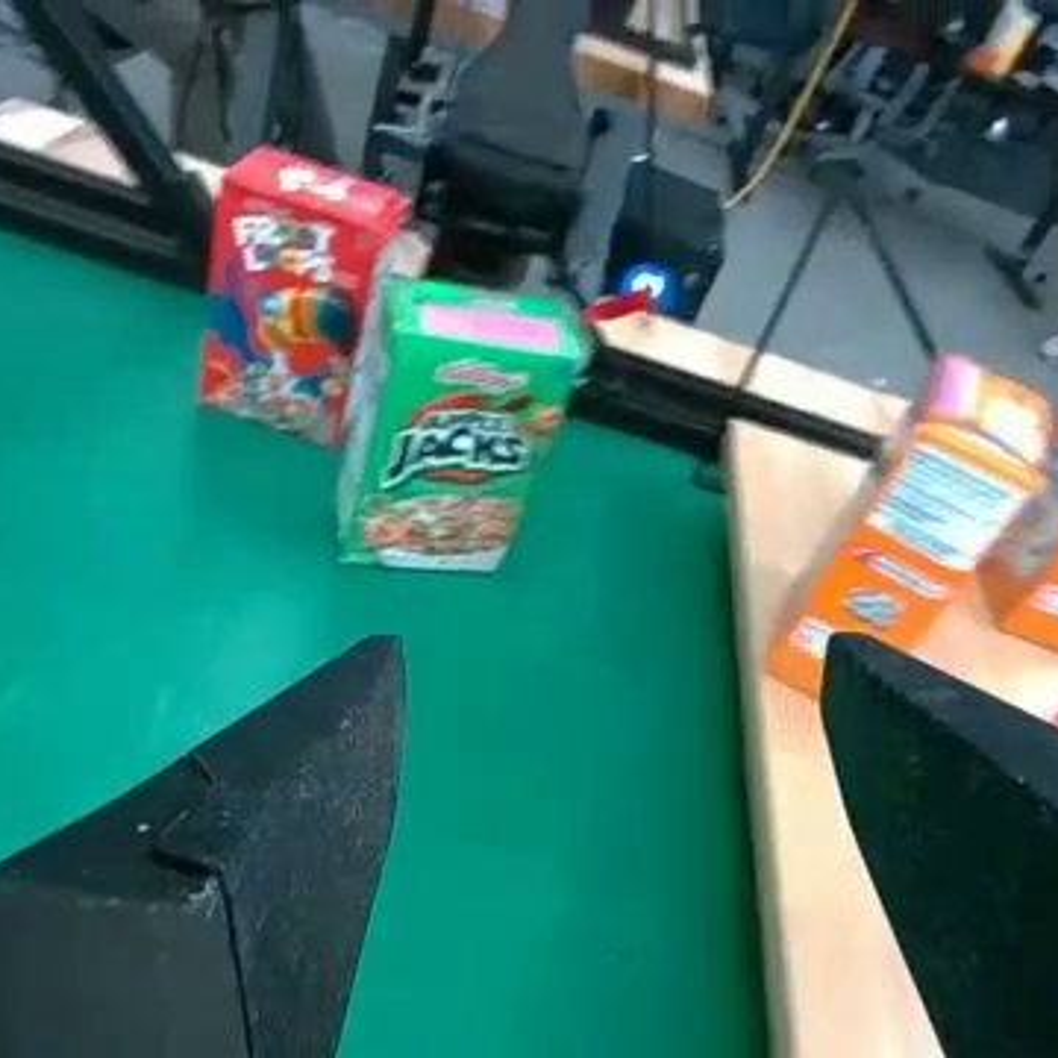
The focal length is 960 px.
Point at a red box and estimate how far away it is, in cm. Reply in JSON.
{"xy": [307, 221], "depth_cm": 41.2}
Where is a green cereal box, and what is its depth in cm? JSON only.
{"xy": [471, 357], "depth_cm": 35.8}
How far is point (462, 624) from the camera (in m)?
0.41
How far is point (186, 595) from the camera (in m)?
0.38
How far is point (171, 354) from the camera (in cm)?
50.2
